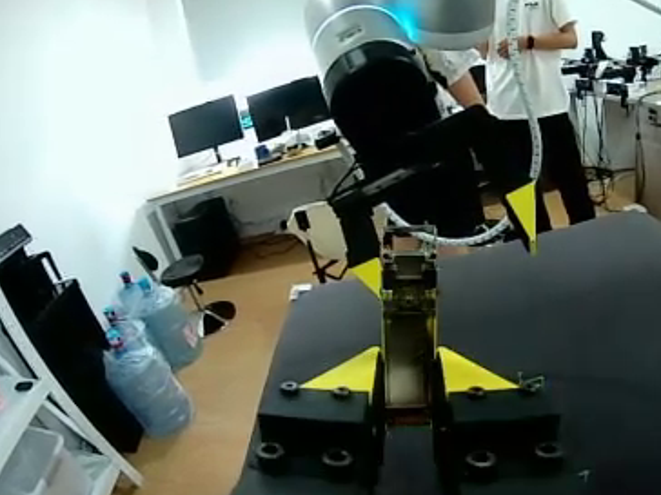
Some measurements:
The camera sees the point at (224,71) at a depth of 2779 millimetres.
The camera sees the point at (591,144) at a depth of 2079 millimetres.
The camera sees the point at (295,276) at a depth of 2535 millimetres.
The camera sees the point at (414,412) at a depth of 100 millimetres.
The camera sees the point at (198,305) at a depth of 2294 millimetres.
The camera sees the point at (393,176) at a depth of 270 millimetres.
